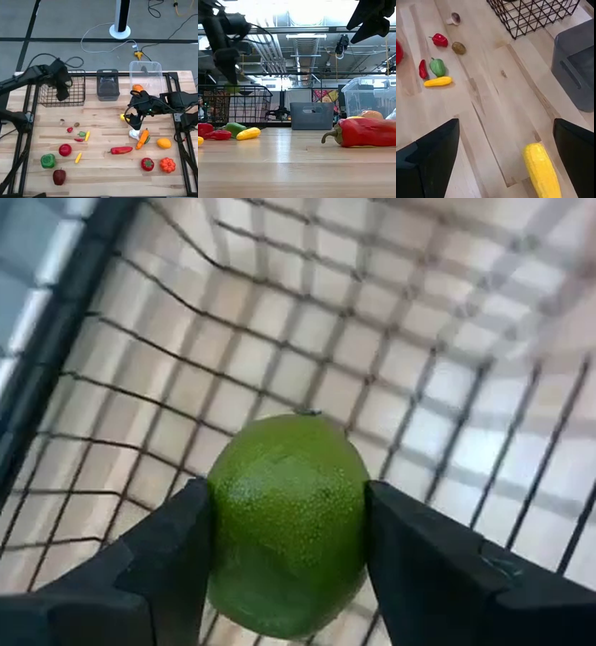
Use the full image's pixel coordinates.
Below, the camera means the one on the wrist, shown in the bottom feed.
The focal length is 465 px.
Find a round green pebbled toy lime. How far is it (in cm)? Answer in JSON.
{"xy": [285, 522], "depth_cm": 9.6}
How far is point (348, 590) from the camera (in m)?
0.101
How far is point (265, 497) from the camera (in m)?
0.098
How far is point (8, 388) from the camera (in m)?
0.261
